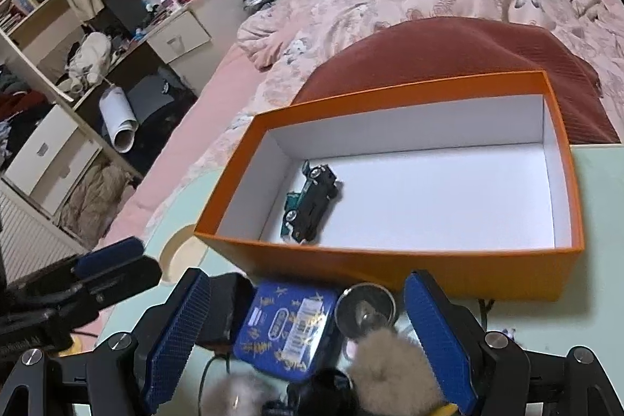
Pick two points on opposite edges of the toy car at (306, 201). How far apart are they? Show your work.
True size: about 3.0 cm
Edges: (289, 192), (325, 212)
Apparent size = sqrt((325 - 289)^2 + (212 - 192)^2) = 41 px
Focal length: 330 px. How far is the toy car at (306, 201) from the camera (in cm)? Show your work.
Distance = focal length * true size / apparent size = 330 * 3.0 / 41 = 24.1 cm
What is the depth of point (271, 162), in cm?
26.2
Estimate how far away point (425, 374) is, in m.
0.120
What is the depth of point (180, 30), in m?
1.125
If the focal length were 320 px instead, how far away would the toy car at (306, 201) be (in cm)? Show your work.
Distance = focal length * true size / apparent size = 320 * 3.0 / 41 = 23.4 cm
